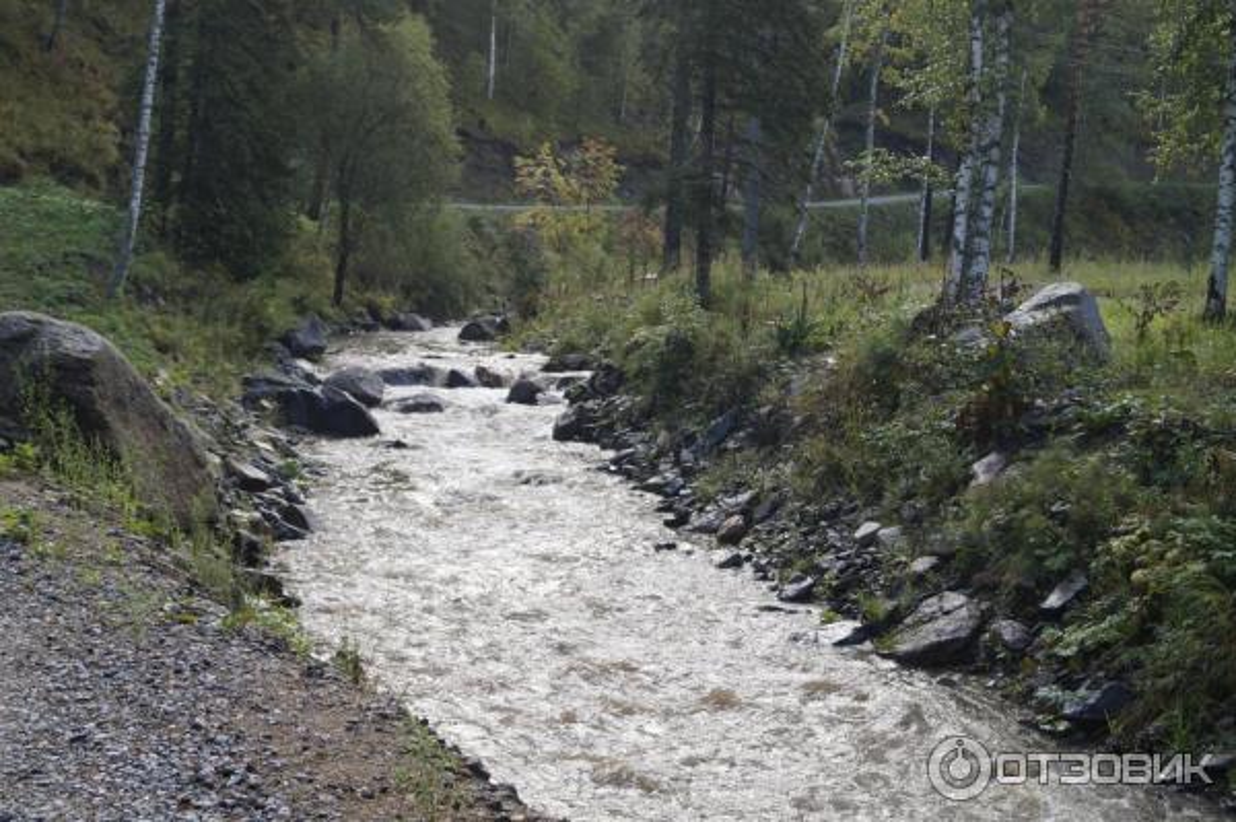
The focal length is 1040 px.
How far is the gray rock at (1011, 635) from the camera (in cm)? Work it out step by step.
Edges: (990, 632), (1032, 632)
Real span ≈ 37.5 cm
Apparent span = 1032 - 990 = 42 px
Distance = focal length * real span / apparent span = 1040 * 37.5 / 42 = 928.6 cm
